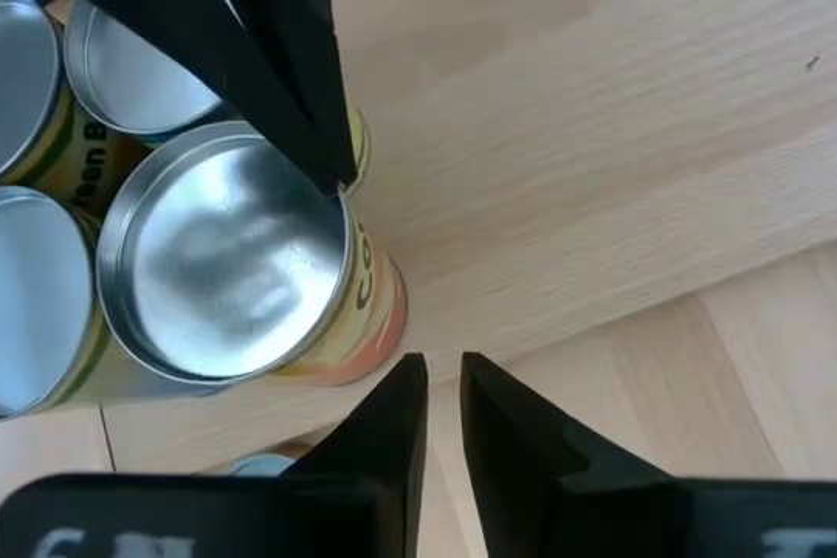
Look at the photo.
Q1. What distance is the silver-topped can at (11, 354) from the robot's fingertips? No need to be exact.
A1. roughly 13cm

